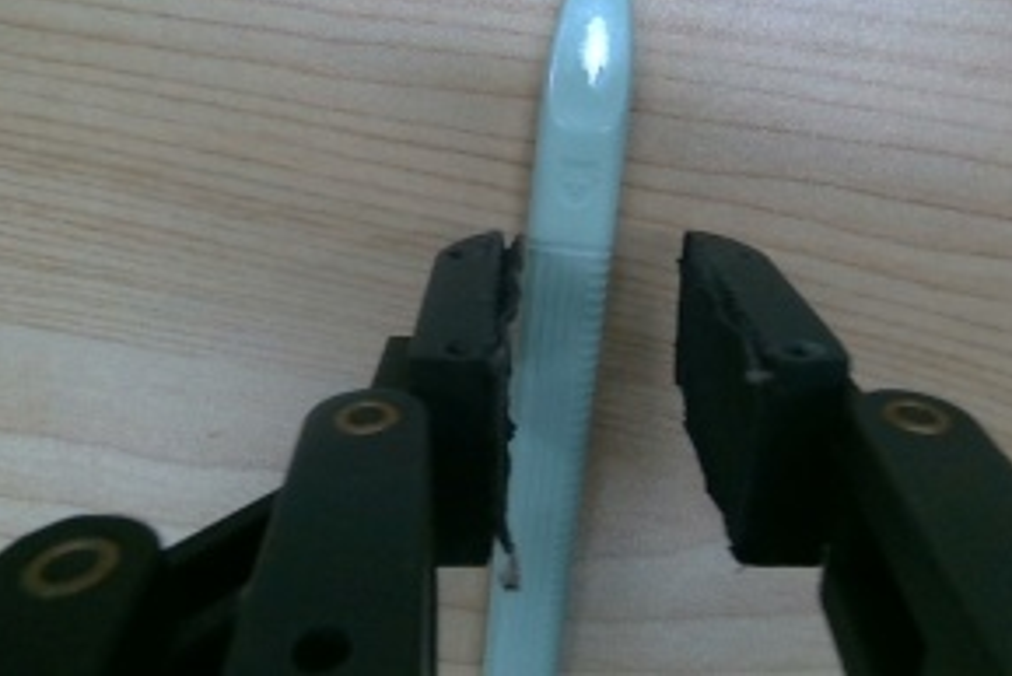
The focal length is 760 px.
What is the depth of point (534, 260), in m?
0.108
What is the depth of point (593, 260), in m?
0.107
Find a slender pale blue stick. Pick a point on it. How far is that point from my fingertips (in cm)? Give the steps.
Where the fingertips would meet: pixel (594, 299), depth ~ 11.2 cm
Slender pale blue stick: pixel (583, 103), depth ~ 10.7 cm
Ahead = object depth - fingertip depth = 10.7 - 11.2 = -0.5 cm
Right of the fingertips ~ -0.2 cm
Down from the fingertips ~ -2.8 cm
Straight-line distance = sqrt(ahead**2 + right**2 + down**2) = sqrt((-0.5)**2 + (-0.2)**2 + (-2.8)**2) = 2.9 cm
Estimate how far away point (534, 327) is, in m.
0.097
